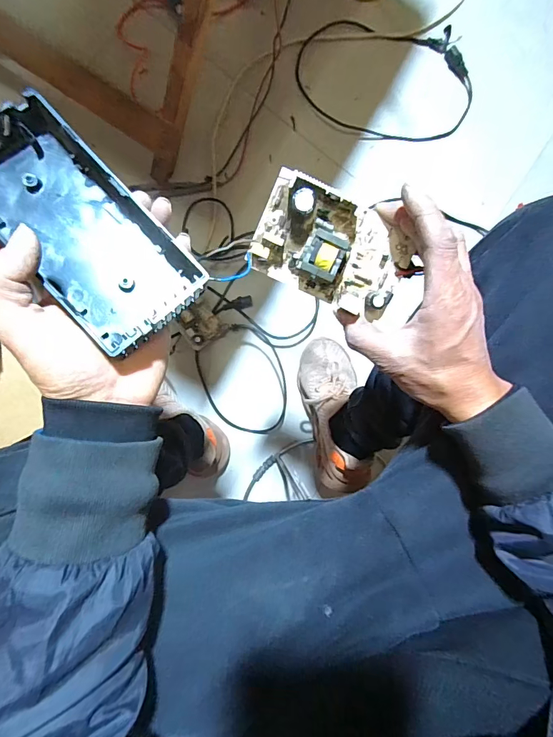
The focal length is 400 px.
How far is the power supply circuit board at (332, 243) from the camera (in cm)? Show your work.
Opposite edges: (261, 214), (397, 280)
Actual size ≈ 11.9 cm
Size in the image = √((397 - 261)² + (280 - 214)²) = 151 px
Depth = focal length · actual size / size in the image = 400 · 11.9 / 151 = 31.5 cm
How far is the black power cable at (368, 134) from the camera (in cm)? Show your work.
Opposite edges: (294, 80), (471, 81)
Actual size ≈ 33.9 cm
Size in the image = √((471 - 294)² + (81 - 80)²) = 177 px
Depth = focal length · actual size / size in the image = 400 · 33.9 / 177 = 76.6 cm
